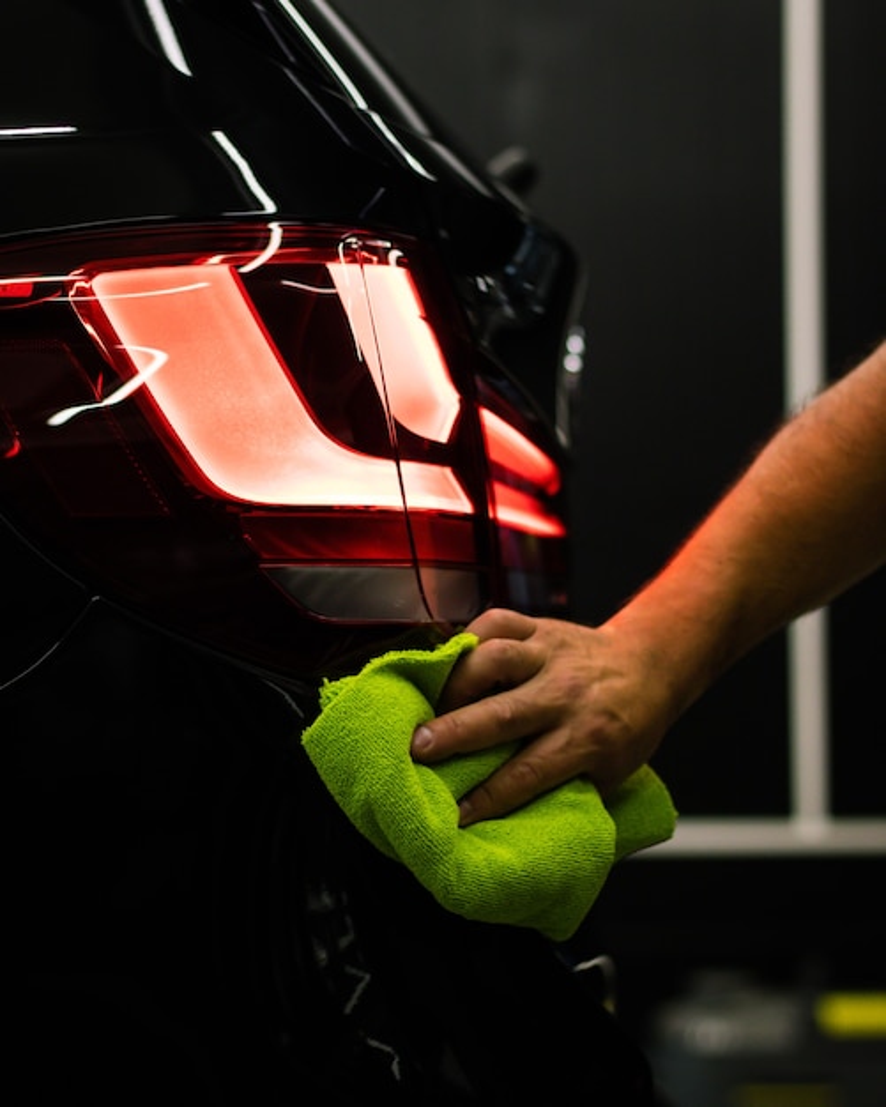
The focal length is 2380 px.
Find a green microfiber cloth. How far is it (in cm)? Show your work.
Location: (423, 803)
Opposite edges: (320, 711), (603, 881)
Size in pixels = sqrt((603 - 320)^2 + (881 - 711)^2) = 330 px
Real size: about 21.0 cm
Depth = focal length * real size / size in pixels = 2380 * 21.0 / 330 = 151.5 cm
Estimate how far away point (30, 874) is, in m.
1.471
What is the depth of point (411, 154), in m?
1.676
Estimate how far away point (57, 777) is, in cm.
146.8
